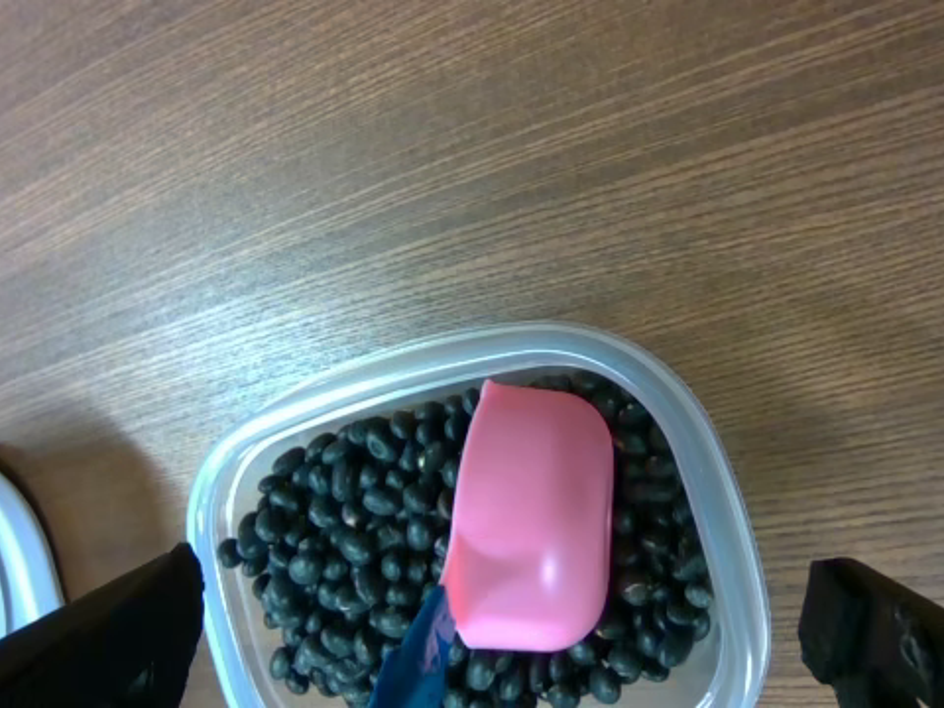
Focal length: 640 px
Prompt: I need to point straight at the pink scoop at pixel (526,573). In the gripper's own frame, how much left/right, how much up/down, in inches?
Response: Go 0.1 in right and 1.7 in down.

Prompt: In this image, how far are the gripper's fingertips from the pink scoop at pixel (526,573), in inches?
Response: 2.5 in in a straight line.

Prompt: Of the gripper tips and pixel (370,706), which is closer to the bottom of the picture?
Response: Pixel (370,706) is closer to the bottom edge than the gripper tips.

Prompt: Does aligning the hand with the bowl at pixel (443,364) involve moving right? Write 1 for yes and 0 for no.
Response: 0

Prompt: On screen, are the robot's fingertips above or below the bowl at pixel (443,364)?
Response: The robot's fingertips appear below the bowl at pixel (443,364) in the camera image.

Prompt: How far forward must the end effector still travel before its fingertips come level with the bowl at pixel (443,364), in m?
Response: It's 0.081 m.

